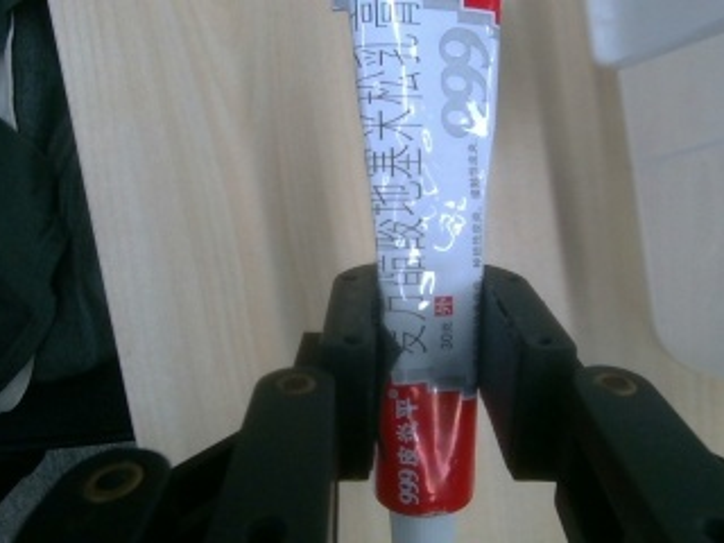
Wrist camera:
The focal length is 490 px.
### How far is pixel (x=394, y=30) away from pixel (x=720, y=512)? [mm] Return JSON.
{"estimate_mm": 72}

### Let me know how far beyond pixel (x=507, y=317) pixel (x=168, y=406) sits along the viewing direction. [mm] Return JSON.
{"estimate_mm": 119}

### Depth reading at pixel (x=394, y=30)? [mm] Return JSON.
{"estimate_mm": 73}

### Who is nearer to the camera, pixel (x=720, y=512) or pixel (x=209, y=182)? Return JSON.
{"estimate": "pixel (x=720, y=512)"}

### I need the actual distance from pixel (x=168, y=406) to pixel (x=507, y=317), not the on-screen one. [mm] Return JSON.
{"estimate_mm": 162}

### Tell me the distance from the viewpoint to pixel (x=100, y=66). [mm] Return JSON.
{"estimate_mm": 185}

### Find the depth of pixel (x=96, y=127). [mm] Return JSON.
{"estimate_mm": 186}

